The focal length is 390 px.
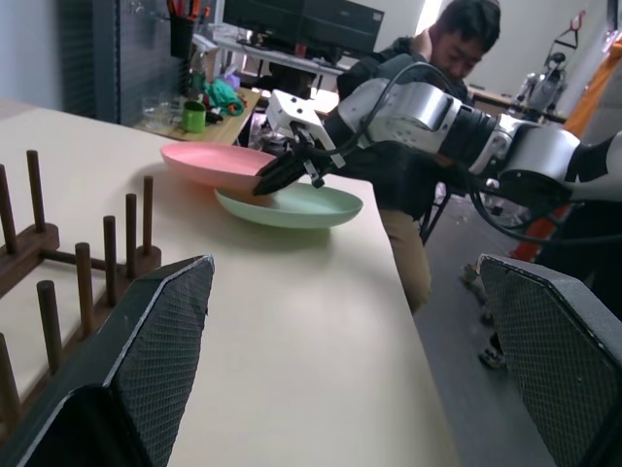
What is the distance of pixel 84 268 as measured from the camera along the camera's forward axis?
0.794 feet

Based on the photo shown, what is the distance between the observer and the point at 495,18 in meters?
0.955

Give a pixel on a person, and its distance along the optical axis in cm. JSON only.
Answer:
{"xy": [457, 40], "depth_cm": 97.6}

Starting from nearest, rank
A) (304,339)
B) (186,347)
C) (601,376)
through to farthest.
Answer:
(601,376) < (186,347) < (304,339)

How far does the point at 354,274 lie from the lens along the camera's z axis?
0.444 meters

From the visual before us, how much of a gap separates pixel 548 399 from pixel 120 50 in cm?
125.6

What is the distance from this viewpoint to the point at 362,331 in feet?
1.199

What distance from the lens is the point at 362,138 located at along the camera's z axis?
453 millimetres

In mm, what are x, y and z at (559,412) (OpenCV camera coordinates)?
(46, 32, 70)

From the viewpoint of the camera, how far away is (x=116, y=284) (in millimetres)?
303

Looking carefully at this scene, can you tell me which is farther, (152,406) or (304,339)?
(304,339)

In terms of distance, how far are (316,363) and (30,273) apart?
258 millimetres

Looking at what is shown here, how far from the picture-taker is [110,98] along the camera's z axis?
108.6 centimetres

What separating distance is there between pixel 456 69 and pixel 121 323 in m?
1.138

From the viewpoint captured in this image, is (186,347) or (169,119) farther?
(169,119)

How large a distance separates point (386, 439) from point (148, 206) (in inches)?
9.95

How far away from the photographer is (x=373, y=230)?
556mm

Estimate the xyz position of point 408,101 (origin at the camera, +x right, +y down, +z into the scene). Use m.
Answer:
(0.103, -0.144, 0.404)
